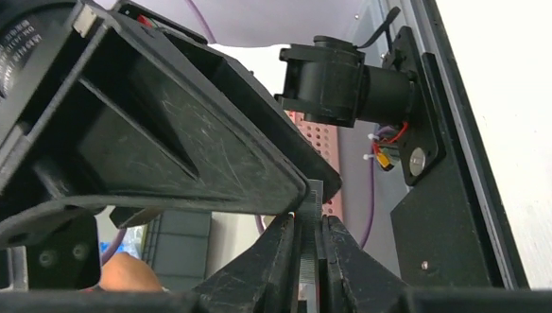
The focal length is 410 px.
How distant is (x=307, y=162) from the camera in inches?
6.44

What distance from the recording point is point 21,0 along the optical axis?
17.9 centimetres

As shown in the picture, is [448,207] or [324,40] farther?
[324,40]

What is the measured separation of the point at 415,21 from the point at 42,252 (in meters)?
0.44

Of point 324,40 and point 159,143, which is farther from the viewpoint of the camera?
point 324,40

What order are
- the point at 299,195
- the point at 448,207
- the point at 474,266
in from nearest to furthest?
1. the point at 299,195
2. the point at 474,266
3. the point at 448,207

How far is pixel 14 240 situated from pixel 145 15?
0.10 metres

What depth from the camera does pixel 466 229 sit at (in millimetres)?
340

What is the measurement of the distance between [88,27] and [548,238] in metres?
0.28

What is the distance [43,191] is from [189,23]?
2.081ft

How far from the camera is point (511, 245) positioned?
0.29m

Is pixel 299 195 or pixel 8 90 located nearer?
pixel 299 195

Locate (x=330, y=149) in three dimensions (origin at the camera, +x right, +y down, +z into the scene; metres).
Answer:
(0.094, -0.011, 0.699)

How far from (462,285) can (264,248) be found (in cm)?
29.3

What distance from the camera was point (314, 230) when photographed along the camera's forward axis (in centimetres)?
13.1

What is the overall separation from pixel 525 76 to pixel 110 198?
30.0cm

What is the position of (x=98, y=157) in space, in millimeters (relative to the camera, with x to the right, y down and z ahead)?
(-62, 0, 151)

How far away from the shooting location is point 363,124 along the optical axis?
24.46 inches

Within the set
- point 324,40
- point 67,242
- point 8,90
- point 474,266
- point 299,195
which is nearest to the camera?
point 299,195

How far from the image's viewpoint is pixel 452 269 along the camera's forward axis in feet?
1.15

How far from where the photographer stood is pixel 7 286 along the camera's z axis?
0.656ft

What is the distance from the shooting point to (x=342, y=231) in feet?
0.39

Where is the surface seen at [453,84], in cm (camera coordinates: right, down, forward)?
(17.7, -7.2, 39.6)
